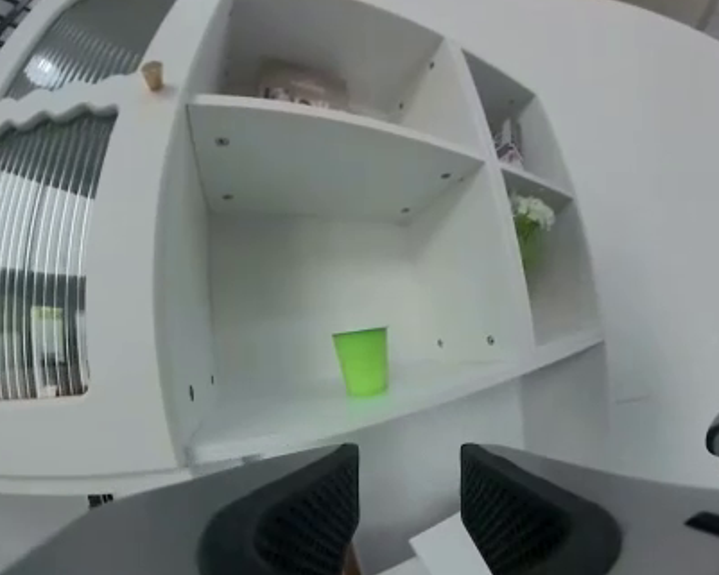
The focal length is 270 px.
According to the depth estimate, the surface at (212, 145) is 29cm from the camera.
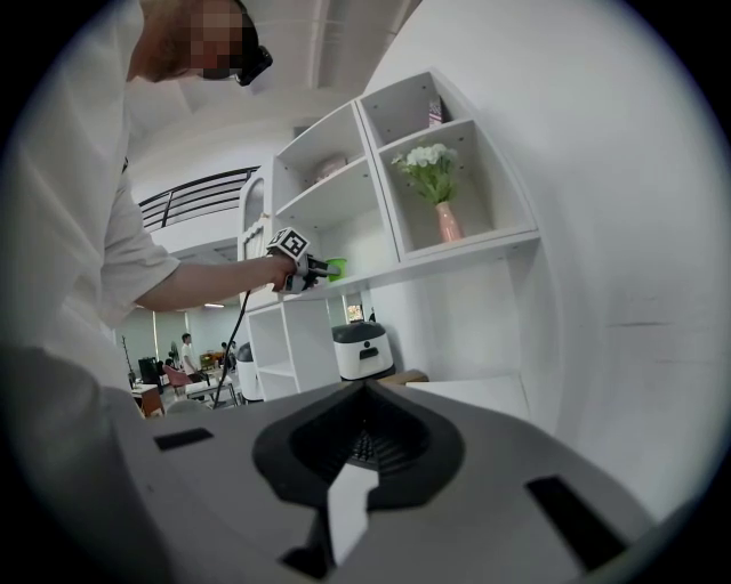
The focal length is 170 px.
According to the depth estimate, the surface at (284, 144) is 239cm from the camera.
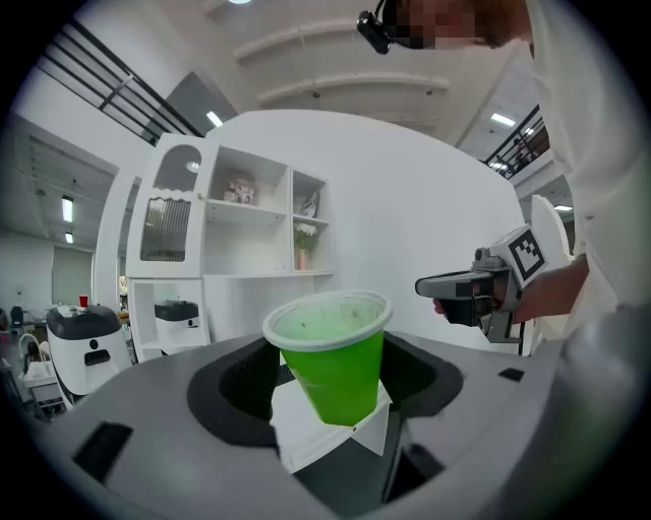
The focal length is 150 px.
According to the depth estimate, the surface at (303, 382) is 7cm from the camera.
